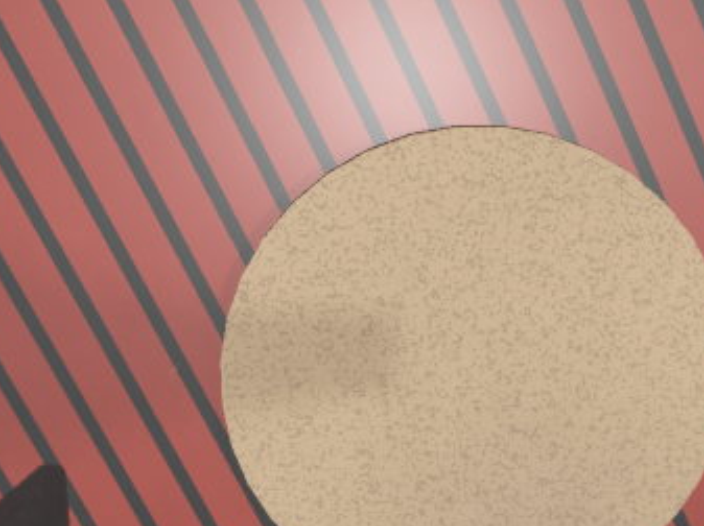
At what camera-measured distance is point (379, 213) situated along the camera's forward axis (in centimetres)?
22.3

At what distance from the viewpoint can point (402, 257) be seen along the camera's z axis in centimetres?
22.5

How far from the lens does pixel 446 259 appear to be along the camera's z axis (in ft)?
0.74

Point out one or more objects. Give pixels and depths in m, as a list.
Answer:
- coaster (475,368): 0.230 m

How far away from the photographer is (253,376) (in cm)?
23.2

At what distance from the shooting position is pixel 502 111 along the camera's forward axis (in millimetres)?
221

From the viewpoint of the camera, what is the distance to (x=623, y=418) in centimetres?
23.1

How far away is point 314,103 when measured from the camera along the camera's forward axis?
222mm
